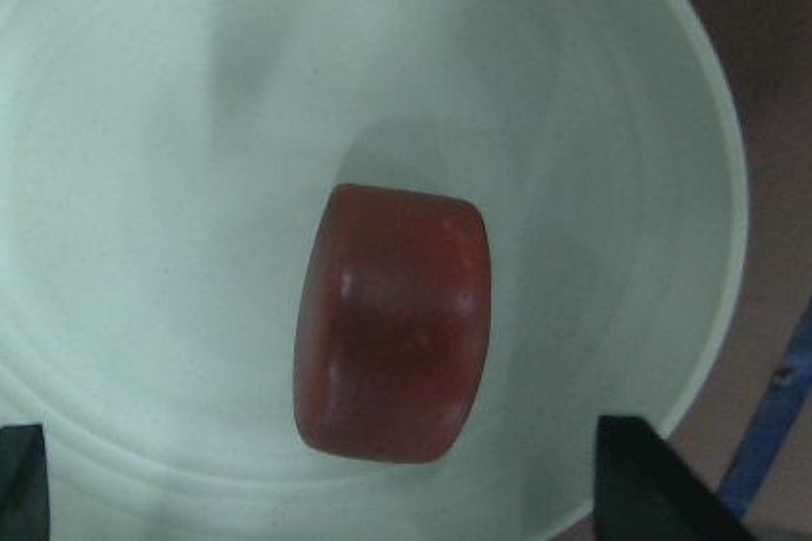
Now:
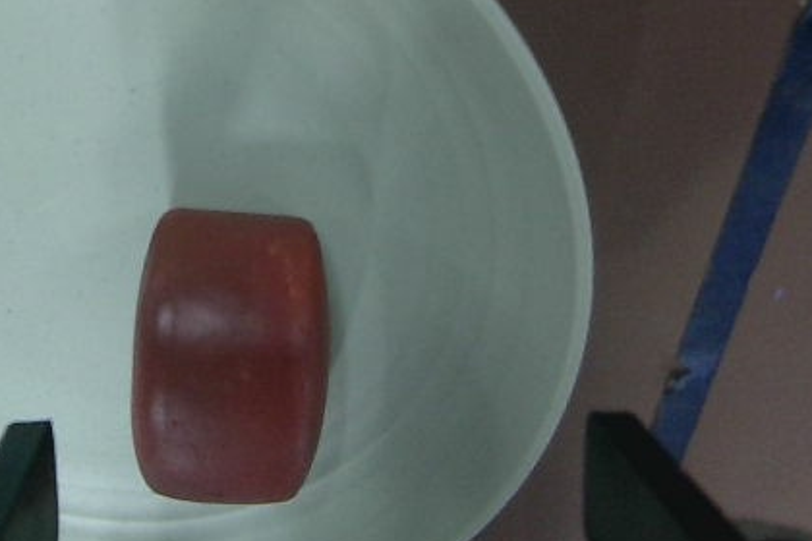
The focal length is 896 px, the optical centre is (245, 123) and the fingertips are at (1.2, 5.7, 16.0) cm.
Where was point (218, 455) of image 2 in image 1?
[383, 416]
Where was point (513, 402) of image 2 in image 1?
[643, 386]
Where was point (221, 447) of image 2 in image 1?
[388, 408]
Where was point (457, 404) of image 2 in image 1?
[582, 386]
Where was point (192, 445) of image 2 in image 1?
[361, 404]
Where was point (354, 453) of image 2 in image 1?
[475, 427]
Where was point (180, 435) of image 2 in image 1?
[351, 395]
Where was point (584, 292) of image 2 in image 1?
[731, 288]
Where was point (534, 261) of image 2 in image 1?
[681, 253]
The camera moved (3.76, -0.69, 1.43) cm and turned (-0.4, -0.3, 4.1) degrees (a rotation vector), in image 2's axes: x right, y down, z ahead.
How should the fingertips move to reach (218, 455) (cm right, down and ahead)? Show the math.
In image 1: (383, 416)
Lens distortion: small
Corrected for the turn = (383, 416) rotated by (0.4, 0.3, -4.1) degrees = (408, 399)
Disparity in x = 408 - 218 = 190 px
Pixels from centre = 408 - 245 = 163 px
Depth = (focal length * move right - pixels from centre * move ahead) / disparity = (896 * 3.76 - 163 * 1.43) / 190 = (3368.96 - 233.09) / 190 = 3135.87 / 190 = 16.5 cm
Right of the camera = (x - centre x) * depth / focal length = (218 - 245) * 16.5 / 896 = -0.5 cm
Down from the camera = (y - centre y) * depth / focal length = (455 - 123) * 16.5 / 896 = 6.1 cm
From the fingertips = (right, down, depth) - fingertips = (-0.5, 6.1, 16.5) - (1.2, 5.7, 16.0) = (-1.7, 0.4, 0.5) cm
If I closed now, would that point be between the fingertips? yes
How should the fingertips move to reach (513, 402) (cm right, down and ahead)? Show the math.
In image 1: (643, 386)
Lens distortion: small
Corrected for the turn = (643, 386) rotated by (0.4, 0.3, -4.1) degrees = (665, 351)
Disparity in x = 665 - 513 = 152 px
Pixels from centre = 665 - 245 = 420 px
Depth = (focal length * move right - pixels from centre * move ahead) / disparity = (896 * 3.76 - 420 * 1.43) / 152 = (3368.96 - 600.6) / 152 = 2768.36 / 152 = 18.2 cm
Right of the camera = (x - centre x) * depth / focal length = (513 - 245) * 18.2 / 896 = 5.4 cm
Down from the camera = (y - centre y) * depth / focal length = (402 - 123) * 18.2 / 896 = 5.7 cm
From the fingertips = (right, down, depth) - fingertips = (5.4, 5.7, 18.2) - (1.2, 5.7, 16.0) = (4.2, 0.0, 2.2) cm
If I closed now, would that point be between the fingertips? no
